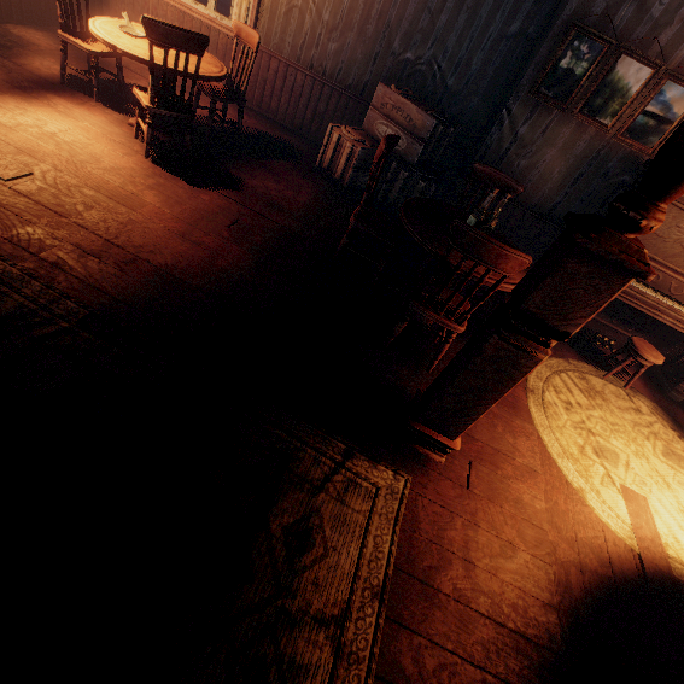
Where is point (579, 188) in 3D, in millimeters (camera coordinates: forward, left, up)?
(4888, -2856, 1844)

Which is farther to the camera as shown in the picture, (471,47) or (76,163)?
(471,47)

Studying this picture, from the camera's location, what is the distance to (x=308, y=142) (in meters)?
6.45

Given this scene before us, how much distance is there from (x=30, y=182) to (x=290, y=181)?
284 centimetres

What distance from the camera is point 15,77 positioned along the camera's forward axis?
13.9ft

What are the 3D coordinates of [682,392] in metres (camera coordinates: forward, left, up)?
(4.88, -4.12, -0.62)

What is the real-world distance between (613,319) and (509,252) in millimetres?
3399

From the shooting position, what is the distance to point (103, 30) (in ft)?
12.8

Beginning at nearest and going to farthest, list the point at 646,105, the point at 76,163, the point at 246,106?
the point at 76,163 → the point at 646,105 → the point at 246,106

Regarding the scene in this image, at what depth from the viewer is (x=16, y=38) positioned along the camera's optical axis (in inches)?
197

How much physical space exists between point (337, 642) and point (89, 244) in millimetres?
3074

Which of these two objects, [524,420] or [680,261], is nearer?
[524,420]

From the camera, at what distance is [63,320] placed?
2299mm

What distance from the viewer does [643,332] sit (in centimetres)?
505

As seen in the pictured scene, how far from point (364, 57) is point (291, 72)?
3.86ft

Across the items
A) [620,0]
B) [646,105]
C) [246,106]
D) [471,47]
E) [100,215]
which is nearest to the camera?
[100,215]

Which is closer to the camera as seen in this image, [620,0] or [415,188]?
[620,0]

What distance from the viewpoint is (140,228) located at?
3.25 meters

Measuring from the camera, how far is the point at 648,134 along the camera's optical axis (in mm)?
4418

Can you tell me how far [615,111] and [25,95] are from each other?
6314 millimetres

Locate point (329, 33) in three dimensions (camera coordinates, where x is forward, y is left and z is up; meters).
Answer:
(5.78, 0.20, 4.48)

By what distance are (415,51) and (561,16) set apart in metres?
2.07

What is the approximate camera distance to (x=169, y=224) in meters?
3.44
